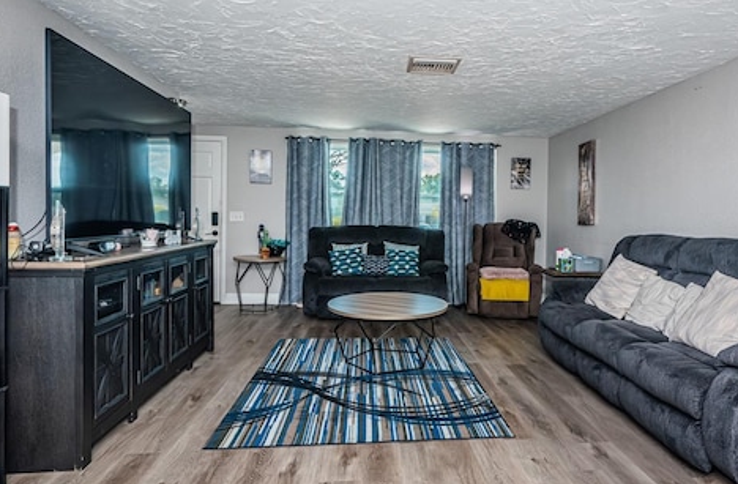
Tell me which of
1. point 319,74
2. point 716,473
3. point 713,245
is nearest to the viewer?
point 716,473

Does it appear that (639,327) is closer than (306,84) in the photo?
Yes

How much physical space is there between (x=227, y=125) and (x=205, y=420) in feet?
14.2

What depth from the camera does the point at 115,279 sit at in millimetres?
2760

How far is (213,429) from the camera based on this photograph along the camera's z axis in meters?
2.92

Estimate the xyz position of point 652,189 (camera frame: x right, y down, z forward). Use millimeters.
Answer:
(2516, -461, 4143)

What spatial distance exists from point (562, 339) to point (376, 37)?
8.51 feet

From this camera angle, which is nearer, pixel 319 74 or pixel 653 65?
pixel 653 65

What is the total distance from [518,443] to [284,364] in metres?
2.03

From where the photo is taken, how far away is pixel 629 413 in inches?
109

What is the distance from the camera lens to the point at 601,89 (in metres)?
3.99

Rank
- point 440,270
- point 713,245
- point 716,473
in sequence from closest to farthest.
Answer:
1. point 716,473
2. point 713,245
3. point 440,270

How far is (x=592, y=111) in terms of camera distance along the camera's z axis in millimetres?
4859

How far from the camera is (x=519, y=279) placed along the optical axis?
5.61 m

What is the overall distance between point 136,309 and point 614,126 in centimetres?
451

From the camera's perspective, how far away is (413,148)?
6458 mm

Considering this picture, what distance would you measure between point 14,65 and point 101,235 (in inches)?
39.9

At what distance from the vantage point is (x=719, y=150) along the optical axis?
10.9 ft

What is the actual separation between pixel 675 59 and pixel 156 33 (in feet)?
11.2

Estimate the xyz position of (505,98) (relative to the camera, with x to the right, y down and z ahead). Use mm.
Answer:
(1280, -1342, 4454)

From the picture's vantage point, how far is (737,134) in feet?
10.3

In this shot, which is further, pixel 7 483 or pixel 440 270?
pixel 440 270

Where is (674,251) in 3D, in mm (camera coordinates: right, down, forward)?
(2265, 71, 3467)
